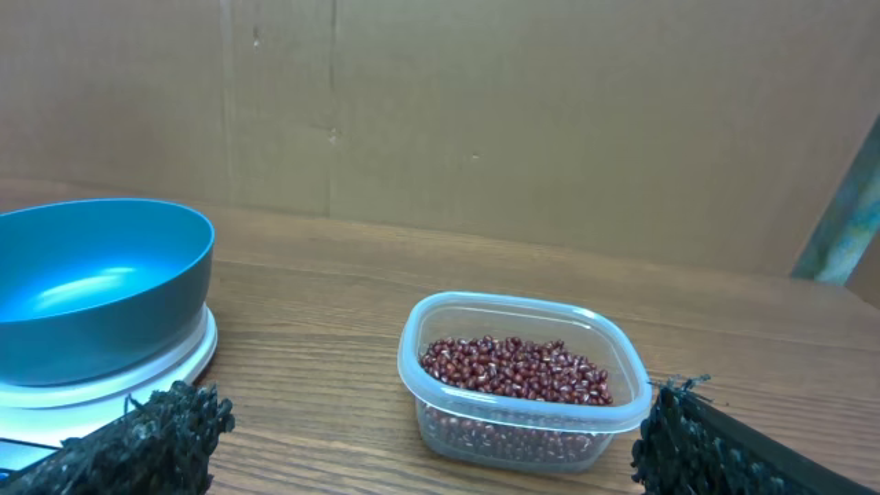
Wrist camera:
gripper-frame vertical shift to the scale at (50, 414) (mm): down 131
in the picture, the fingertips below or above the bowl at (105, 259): below
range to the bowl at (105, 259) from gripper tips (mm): 380
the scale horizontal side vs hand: left
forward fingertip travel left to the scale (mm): 125
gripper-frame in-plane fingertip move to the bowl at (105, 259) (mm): left 272 and down 89
